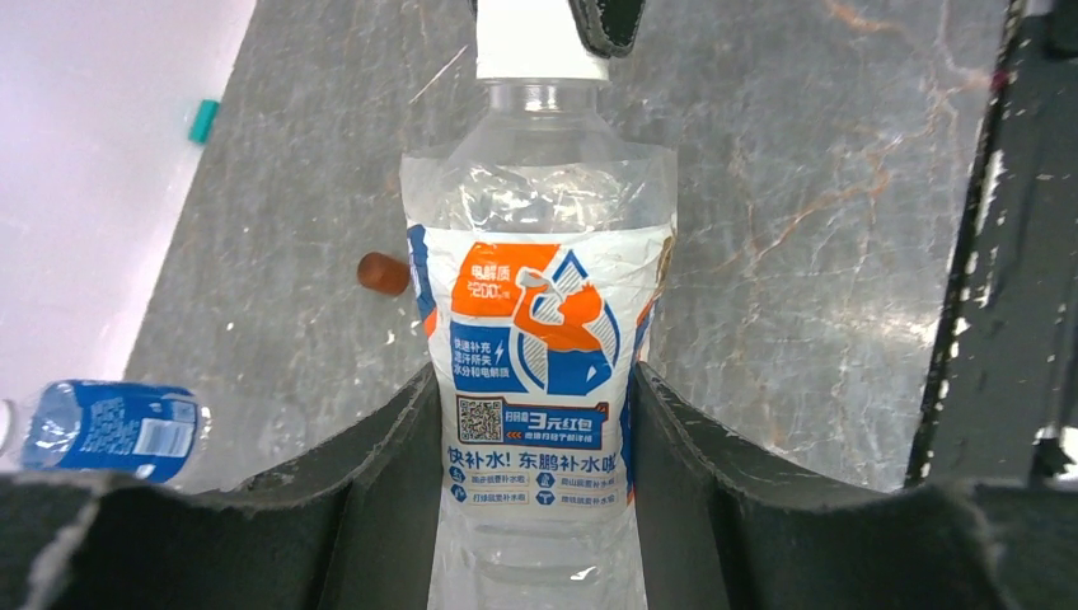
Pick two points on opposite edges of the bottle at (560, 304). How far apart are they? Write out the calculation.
Actual size ~ 5.1 cm
Endpoints: (418, 304), (654, 304)
Size in pixels = 654 - 418 = 236 px
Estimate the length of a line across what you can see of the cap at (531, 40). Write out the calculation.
Actual size ~ 2.3 cm
Endpoints: (477, 40), (580, 40)
Size in pixels = 580 - 477 = 103 px
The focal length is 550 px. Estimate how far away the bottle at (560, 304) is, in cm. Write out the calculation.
Distance = focal length * actual size / size in pixels = 550 * 5.1 / 236 = 11.9 cm
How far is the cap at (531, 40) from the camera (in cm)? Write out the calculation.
Distance = focal length * actual size / size in pixels = 550 * 2.3 / 103 = 12.3 cm
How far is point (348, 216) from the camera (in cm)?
48.3
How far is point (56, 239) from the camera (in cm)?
54.2
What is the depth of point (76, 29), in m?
0.525
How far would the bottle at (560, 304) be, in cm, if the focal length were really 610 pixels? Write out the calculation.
Distance = focal length * actual size / size in pixels = 610 * 5.1 / 236 = 13.2 cm
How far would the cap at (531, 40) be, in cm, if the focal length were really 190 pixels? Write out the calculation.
Distance = focal length * actual size / size in pixels = 190 * 2.3 / 103 = 4.2 cm
